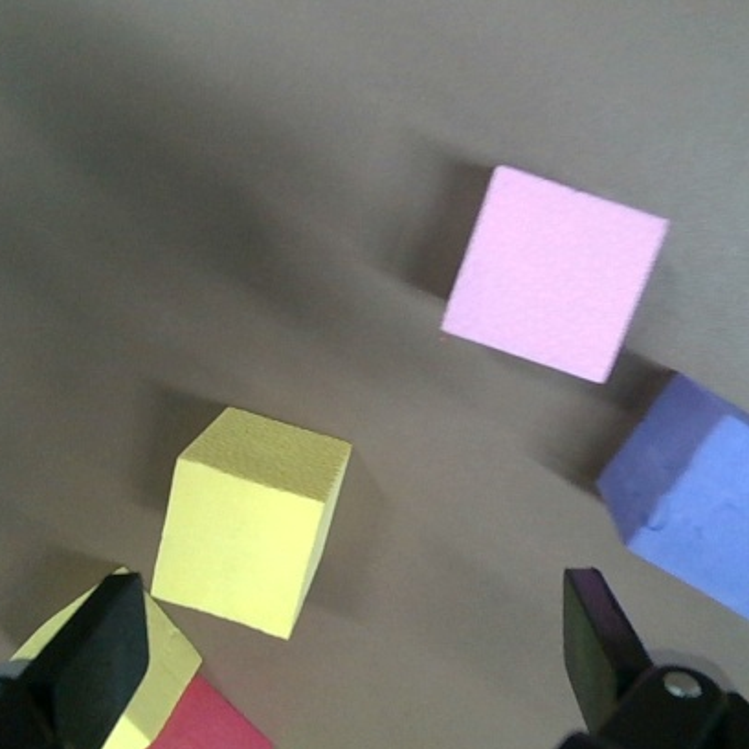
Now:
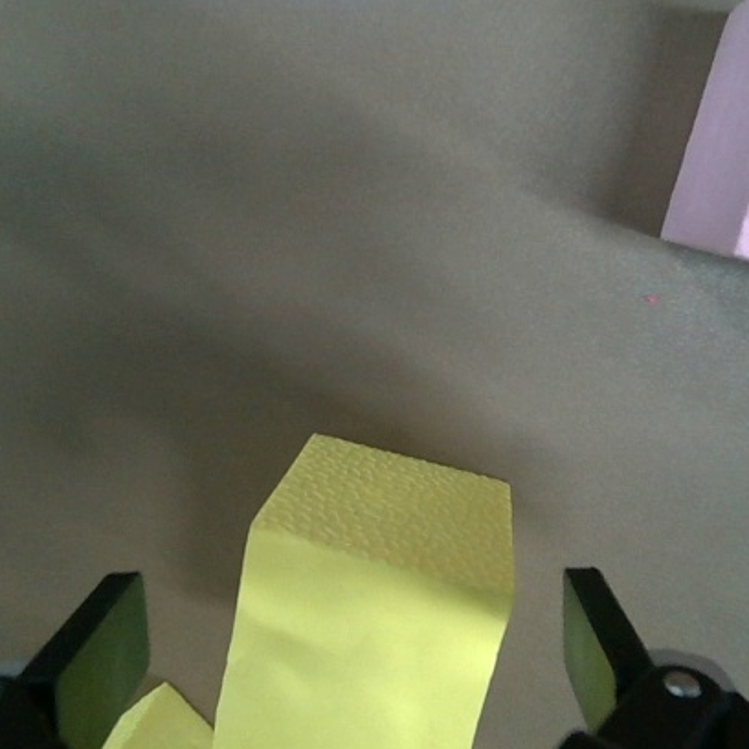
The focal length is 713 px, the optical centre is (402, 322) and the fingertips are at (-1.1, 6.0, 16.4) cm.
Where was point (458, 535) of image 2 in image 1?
[304, 470]
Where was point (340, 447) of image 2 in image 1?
[244, 415]
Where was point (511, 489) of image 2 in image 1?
[352, 447]
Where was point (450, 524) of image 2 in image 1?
[301, 464]
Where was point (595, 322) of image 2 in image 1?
[413, 351]
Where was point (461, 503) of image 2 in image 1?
[313, 453]
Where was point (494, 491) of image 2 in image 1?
[339, 447]
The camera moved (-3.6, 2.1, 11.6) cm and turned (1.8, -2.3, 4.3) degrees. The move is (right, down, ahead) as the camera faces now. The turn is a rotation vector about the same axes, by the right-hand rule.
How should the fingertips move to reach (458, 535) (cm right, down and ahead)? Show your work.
In image 1: (304, 470)
Lens distortion: small
Without the rotation = (304, 470) rotated by (-1.8, 2.3, -4.3) degrees = (345, 499)
Parallax in x = 345 - 458 = -113 px
Pixels from centre = 345 - 402 = -57 px
Depth = (focal length * move right - pixels from centre * move ahead) / parallax = (713 * (-3.6) - (-57) * 11.6) / (-113) = (-2566.8 - (-661.2)) / (-113) = -1905.6 / (-113) = 16.9 cm
Right of the camera = (x - centre x) * depth / focal length = (458 - 402) * 16.9 / 713 = 1.3 cm
Down from the camera = (y - centre y) * depth / focal length = (535 - 322) * 16.9 / 713 = 5.0 cm
Offset = (right, down, depth) - fingertips = (1.3, 5.0, 16.9) - (-1.1, 6.0, 16.4) = (2.4, -1.0, 0.5) cm
Would the fingertips close on that exact spot? maybe
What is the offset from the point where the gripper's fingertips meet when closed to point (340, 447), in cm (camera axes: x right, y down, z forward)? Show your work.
In image 1: (244, 415)
Lens distortion: small
Without the rotation = (244, 415) rotated by (-1.8, 2.3, -4.3) degrees = (281, 448)
Parallax in x = 281 - 340 = -59 px
Pixels from centre = 281 - 402 = -121 px
Depth = (focal length * move right - pixels from centre * move ahead) / parallax = (713 * (-3.6) - (-121) * 11.6) / (-59) = (-2566.8 - (-1403.6)) / (-59) = -1163.2 / (-59) = 19.7 cm
Right of the camera = (x - centre x) * depth / focal length = (340 - 402) * 19.7 / 713 = -1.7 cm
Down from the camera = (y - centre y) * depth / focal length = (447 - 322) * 19.7 / 713 = 3.5 cm
Offset = (right, down, depth) - fingertips = (-1.7, 3.5, 19.7) - (-1.1, 6.0, 16.4) = (-0.6, -2.5, 3.3) cm
Would the fingertips close on that exact spot? no
